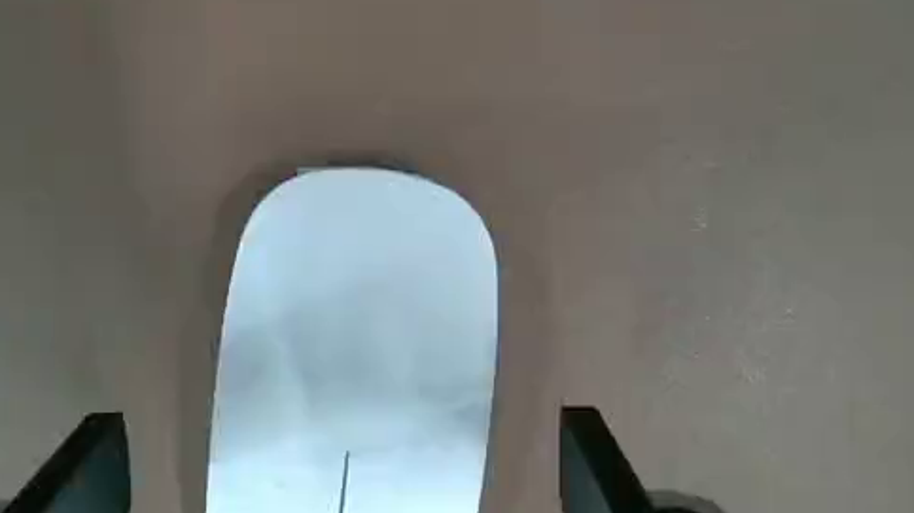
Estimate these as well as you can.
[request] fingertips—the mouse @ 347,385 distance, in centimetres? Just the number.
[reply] 0.7
